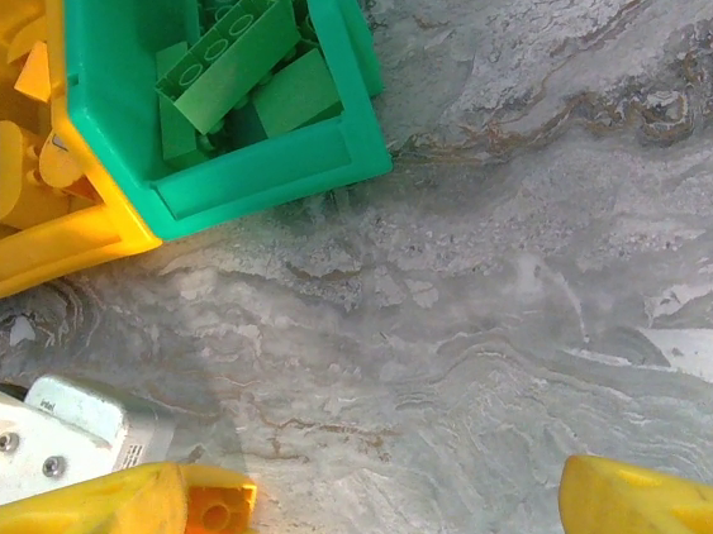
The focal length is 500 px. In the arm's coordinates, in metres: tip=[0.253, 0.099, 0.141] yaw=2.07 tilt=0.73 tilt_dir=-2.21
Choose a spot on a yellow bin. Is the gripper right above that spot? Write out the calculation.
Yellow bin: at (32, 189)
Going straight down, the gripper lands at: (477, 436)
Offset right in the picture ≈ -0.235 m
Offset up in the picture ≈ 0.137 m
Picture right, in the arm's axes = (cos(yaw), sin(yaw)) = (cos(2.07), sin(2.07)) = (-0.479, 0.878)
Picture up, in the arm's axes = (-sin(yaw), cos(yaw)) = (-0.878, -0.479)
Move = offset right × picture right + offset up × picture up = -0.235 × (-0.479, 0.878) + 0.137 × (-0.878, -0.479) = (-0.008, -0.272) m
Target = tip + move = (0.253, 0.099) + (-0.008, -0.272) = (0.245, -0.173) m
Length of the move = √((-0.008)² + (-0.272)²) = 0.272 m
Lined up (within 0.02 m)? 0.272 ≥ 0.02, so no
